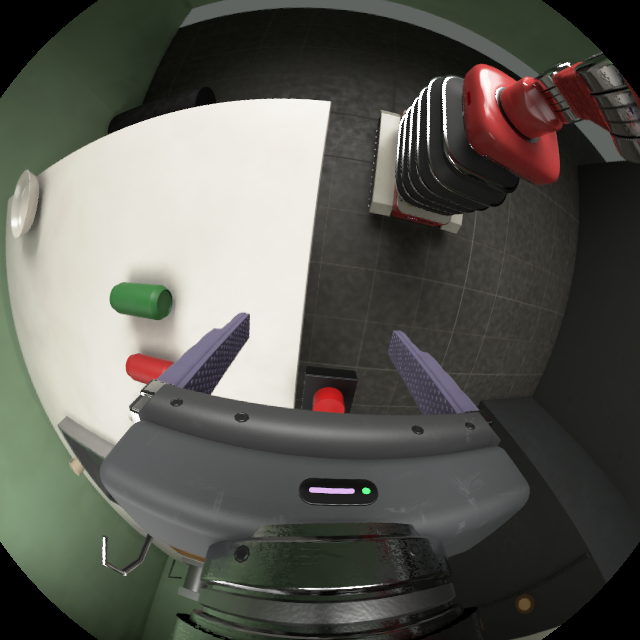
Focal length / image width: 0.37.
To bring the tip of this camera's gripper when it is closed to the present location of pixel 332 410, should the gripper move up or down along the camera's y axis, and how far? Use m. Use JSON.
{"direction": "down", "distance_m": 0.135}

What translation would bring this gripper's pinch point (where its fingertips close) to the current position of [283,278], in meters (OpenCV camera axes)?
(-0.058, -0.078, 0.156)

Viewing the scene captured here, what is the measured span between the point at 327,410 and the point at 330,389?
36 millimetres

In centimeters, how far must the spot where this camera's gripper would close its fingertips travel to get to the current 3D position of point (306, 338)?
116.7

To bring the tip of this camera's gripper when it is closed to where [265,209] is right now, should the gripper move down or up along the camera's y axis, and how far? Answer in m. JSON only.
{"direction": "up", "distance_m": 0.184}

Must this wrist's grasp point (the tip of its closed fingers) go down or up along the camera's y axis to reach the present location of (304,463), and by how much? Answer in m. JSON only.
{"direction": "down", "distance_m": 0.024}

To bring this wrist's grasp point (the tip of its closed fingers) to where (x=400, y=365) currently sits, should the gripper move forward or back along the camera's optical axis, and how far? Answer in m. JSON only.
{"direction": "back", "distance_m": 0.030}

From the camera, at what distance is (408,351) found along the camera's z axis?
0.167 metres

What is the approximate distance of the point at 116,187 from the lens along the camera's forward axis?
296 mm

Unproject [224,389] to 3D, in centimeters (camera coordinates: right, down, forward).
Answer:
(-19.2, 14.0, 43.1)

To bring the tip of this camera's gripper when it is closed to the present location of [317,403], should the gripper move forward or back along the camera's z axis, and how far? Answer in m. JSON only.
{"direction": "forward", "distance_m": 0.151}

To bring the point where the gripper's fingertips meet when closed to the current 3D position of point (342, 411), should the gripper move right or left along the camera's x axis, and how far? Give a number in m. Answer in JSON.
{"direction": "right", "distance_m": 0.036}

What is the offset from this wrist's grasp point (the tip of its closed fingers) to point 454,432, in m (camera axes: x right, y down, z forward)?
(0.047, 0.027, -0.140)

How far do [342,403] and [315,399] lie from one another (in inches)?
1.78

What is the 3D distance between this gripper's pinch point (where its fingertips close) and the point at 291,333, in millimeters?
191

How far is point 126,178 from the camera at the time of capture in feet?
0.959

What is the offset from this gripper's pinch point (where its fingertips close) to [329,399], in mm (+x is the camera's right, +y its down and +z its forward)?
(14, 113, 149)

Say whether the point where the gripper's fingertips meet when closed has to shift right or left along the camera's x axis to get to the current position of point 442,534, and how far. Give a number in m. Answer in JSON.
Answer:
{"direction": "right", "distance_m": 0.029}

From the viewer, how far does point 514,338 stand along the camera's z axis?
4.524 feet

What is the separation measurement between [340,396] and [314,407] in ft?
0.155
